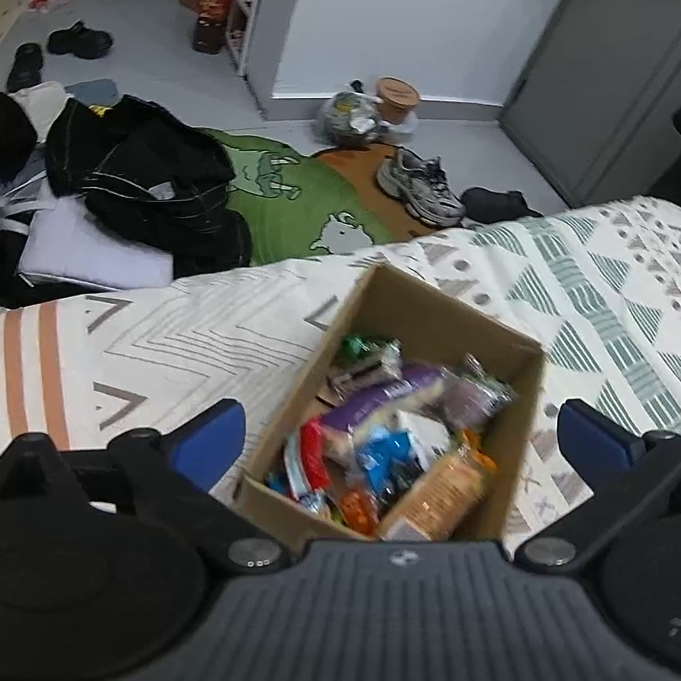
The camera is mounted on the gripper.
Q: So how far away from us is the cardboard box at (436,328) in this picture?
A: 400 mm
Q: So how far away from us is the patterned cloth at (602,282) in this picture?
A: 616 mm
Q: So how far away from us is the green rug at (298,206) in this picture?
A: 1177 mm
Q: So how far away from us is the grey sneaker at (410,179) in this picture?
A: 1263 mm
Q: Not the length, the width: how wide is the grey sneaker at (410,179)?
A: 140 mm
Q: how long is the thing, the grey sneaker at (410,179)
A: 244 mm
